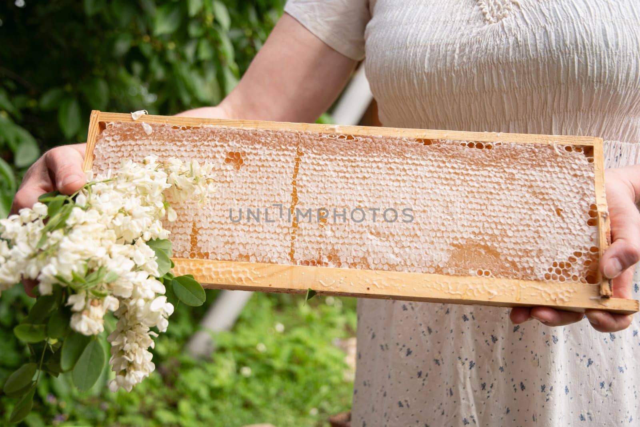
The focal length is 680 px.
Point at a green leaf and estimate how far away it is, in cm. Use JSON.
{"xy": [89, 366], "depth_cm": 52.2}
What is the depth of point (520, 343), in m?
0.70
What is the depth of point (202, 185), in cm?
61.4
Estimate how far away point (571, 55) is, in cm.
65.8
